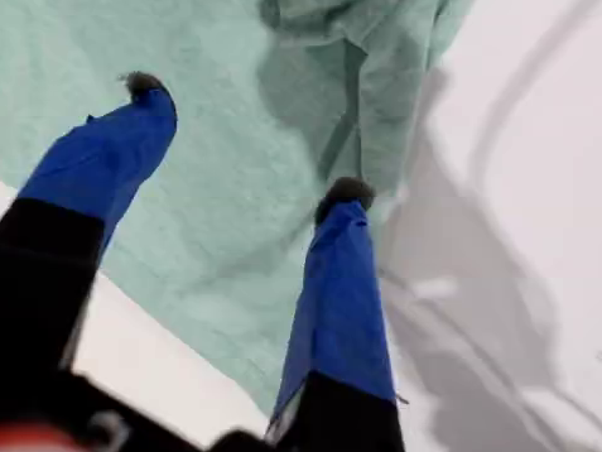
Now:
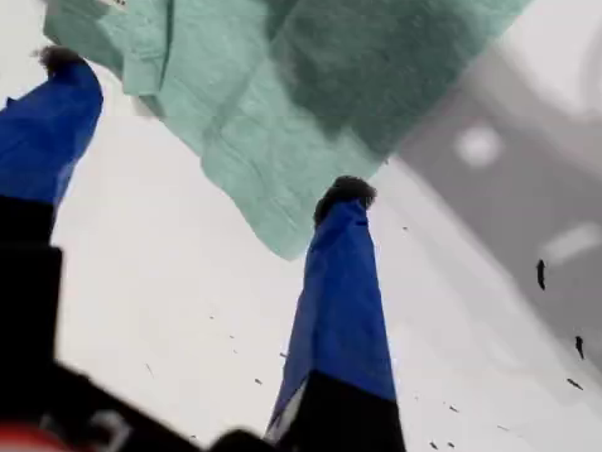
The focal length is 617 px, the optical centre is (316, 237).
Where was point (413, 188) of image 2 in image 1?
[229, 305]
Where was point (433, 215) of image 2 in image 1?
[244, 320]
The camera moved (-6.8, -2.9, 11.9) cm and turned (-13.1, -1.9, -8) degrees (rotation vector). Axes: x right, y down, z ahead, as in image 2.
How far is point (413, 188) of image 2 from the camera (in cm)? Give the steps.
Match in image 1: (229, 305)
Lens distortion: small
Without the rotation = (229, 305) rotated by (13.1, 1.9, 8) degrees = (251, 152)
Parallax in x = 251 - 413 = -162 px
Pixels from centre = 251 - 316 = -65 px
Depth = (focal length × move right - pixels from centre × move ahead) / parallax = (617 × (-6.8) - (-65) × 11.9) / (-162) = (-4195.6 - (-773.5)) / (-162) = -3422.1 / (-162) = 21.1 cm
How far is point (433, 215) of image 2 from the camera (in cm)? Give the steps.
Match in image 1: (244, 320)
Lens distortion: small
Without the rotation = (244, 320) rotated by (13.1, 1.9, 8) degrees = (264, 169)
Parallax in x = 264 - 433 = -169 px
Pixels from centre = 264 - 316 = -52 px
Depth = (focal length × move right - pixels from centre × move ahead) / parallax = (617 × (-6.8) - (-52) × 11.9) / (-169) = (-4195.6 - (-618.8)) / (-169) = -3576.8 / (-169) = 21.2 cm
